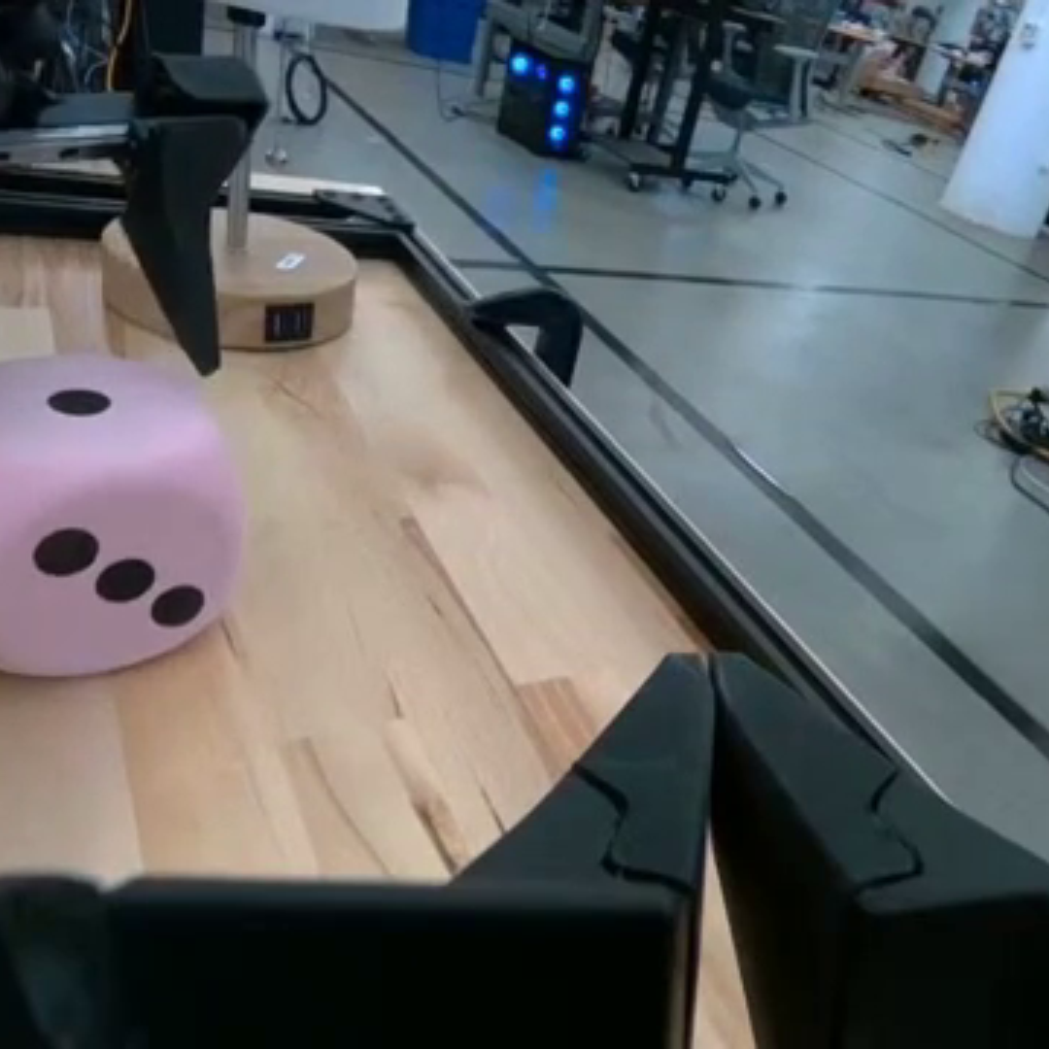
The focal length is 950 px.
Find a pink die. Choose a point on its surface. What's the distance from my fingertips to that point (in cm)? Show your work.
Where the fingertips would meet: pixel (709, 690), depth ≈ 10.9 cm
Pink die: pixel (80, 485), depth ≈ 26.6 cm
Forward = object depth − fingertip depth = 26.6 − 10.9 = 15.7 cm
Right of the fingertips ≈ -16.2 cm
Down from the fingertips ≈ -3.1 cm
Total distance = √(forward² + right² + down²) = √(15.7² + (-16.2)² + (-3.1)²) = 22.8 cm
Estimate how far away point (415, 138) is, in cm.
451.6
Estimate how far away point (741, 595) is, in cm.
41.7
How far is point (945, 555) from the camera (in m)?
2.420
